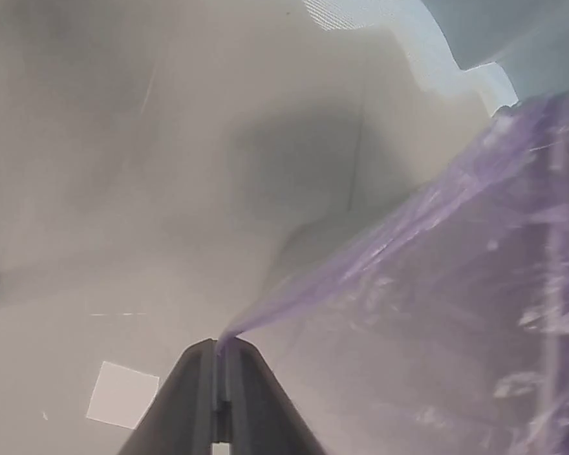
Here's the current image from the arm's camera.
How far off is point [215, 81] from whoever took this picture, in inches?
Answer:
Roughly 12.3 in.
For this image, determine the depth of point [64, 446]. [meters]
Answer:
I'd say 0.215 m.
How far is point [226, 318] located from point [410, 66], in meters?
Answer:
Somewhere around 0.428 m.
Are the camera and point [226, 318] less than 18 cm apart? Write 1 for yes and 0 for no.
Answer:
0
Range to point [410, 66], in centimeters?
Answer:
Roughly 45.9 cm.
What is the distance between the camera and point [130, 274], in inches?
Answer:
It's 10.1 in away.
